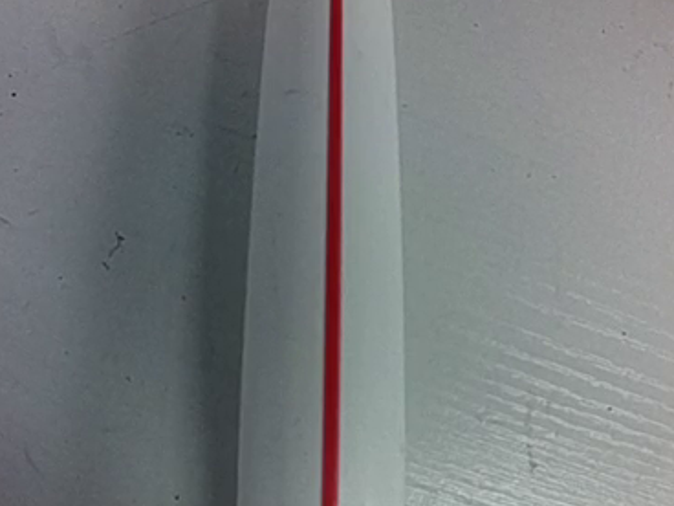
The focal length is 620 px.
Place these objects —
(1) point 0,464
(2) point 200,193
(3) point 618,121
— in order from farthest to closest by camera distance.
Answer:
1. (3) point 618,121
2. (2) point 200,193
3. (1) point 0,464

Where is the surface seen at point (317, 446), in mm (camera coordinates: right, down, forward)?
(-3, 28, 87)

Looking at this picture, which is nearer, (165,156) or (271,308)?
(271,308)

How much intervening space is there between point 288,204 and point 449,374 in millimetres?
43

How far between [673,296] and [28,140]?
0.146 meters

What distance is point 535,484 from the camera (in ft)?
0.356

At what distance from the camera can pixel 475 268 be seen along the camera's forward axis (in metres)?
0.123

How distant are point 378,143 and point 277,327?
39 millimetres

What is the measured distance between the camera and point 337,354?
9.4 centimetres

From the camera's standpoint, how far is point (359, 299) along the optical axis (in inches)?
3.92

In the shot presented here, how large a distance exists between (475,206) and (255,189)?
4.6 cm

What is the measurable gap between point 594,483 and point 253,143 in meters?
0.097

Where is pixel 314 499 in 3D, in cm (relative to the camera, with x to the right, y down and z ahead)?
(-0.3, 3.5, 8.3)

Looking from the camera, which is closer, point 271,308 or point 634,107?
point 271,308

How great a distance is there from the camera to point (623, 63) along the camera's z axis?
15.1 cm

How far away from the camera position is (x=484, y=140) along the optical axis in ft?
0.441

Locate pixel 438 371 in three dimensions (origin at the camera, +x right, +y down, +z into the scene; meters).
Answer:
(0.019, 0.022, 0.114)

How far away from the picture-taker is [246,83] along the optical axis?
0.431 feet

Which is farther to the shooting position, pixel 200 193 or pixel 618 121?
pixel 618 121

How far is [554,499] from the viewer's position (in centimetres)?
10.8

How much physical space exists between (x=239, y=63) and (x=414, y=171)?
0.046 meters

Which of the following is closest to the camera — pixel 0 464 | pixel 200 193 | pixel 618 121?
pixel 0 464

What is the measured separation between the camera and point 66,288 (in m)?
0.110
